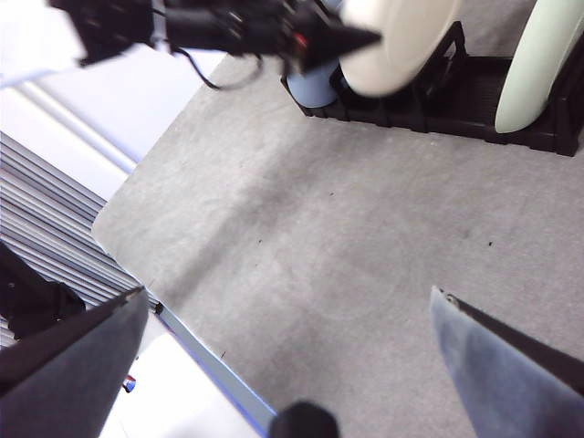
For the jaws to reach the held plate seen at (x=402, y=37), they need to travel ten centimetres right, nine centimetres up and thirty-two centimetres forward.
